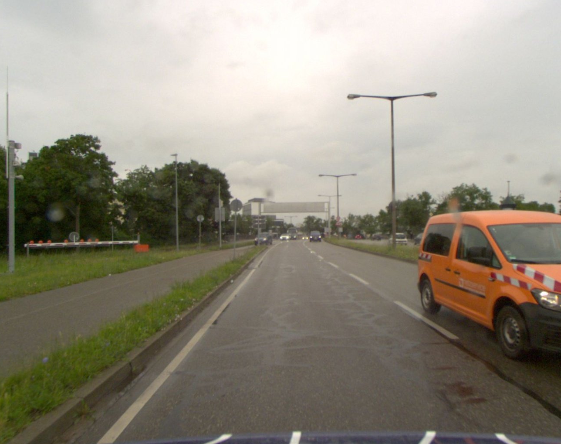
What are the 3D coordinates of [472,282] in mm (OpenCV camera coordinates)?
(2859, 898, 5709)

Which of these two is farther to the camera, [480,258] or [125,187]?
[125,187]

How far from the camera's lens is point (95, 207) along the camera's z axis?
139 feet

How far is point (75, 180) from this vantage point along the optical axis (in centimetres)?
4021

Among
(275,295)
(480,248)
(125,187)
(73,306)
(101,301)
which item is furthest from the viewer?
(125,187)

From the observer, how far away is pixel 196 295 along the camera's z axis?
9323 mm

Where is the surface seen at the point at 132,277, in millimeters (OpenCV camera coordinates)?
(-5104, 1951, 14049)

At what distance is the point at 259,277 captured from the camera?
14664mm

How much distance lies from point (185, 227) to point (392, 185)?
33.4 m

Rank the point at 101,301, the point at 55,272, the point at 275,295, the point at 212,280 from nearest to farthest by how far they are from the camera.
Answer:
the point at 101,301
the point at 275,295
the point at 212,280
the point at 55,272

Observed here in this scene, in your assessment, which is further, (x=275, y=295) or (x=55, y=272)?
(x=55, y=272)

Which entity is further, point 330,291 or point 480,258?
point 330,291

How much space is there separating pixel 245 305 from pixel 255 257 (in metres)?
15.8

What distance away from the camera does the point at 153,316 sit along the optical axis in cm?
646

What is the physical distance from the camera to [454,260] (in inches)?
300

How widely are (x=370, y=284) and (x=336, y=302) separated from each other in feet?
10.5

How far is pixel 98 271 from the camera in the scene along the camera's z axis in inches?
618

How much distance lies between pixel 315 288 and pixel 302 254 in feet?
55.9

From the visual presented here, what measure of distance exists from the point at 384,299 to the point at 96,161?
3793 centimetres

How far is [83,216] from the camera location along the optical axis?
4659 cm

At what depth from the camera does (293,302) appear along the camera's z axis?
924cm

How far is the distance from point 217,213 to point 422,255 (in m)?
44.6

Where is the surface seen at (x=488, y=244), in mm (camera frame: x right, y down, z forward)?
(3922, 433, 7236)
